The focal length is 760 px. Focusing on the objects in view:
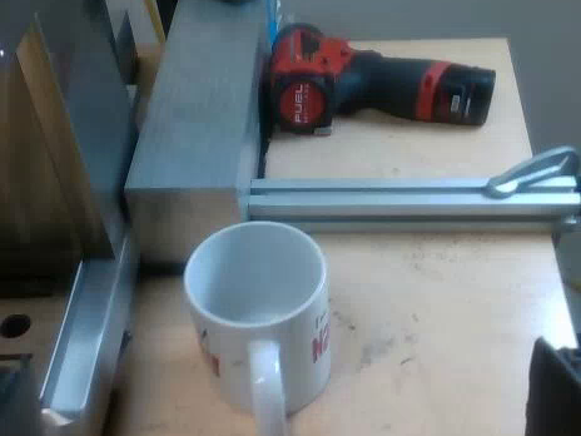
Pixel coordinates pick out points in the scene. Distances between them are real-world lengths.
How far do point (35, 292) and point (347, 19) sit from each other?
3.492 feet

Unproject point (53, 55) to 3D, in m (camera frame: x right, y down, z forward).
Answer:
(-0.129, -0.088, 0.422)

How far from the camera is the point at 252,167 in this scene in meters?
0.589

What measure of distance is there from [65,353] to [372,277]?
0.220 metres

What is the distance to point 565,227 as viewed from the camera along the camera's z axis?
1.843 feet

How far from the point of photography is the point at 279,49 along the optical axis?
2.187 feet

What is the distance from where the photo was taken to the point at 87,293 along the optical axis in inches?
19.00

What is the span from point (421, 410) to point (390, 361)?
0.040 m

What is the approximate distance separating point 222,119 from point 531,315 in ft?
0.845

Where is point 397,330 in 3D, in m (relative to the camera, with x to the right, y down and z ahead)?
(0.072, 0.076, 0.513)

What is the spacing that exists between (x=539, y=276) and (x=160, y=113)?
29.8cm

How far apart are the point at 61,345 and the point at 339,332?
18.1 centimetres

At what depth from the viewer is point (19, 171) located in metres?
0.461

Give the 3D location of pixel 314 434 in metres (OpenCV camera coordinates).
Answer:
(0.015, 0.131, 0.459)

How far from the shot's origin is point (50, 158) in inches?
17.91

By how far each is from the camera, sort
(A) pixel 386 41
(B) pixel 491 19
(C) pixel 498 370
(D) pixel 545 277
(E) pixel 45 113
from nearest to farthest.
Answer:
1. (E) pixel 45 113
2. (C) pixel 498 370
3. (D) pixel 545 277
4. (A) pixel 386 41
5. (B) pixel 491 19

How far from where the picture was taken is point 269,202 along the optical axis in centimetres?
57.0

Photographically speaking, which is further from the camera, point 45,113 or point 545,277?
point 545,277

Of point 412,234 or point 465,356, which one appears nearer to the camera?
point 465,356

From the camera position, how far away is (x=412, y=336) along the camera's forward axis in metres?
0.508

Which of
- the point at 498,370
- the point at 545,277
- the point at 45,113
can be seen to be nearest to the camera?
the point at 45,113

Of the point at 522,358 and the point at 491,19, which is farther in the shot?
the point at 491,19

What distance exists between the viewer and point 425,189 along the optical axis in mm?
574
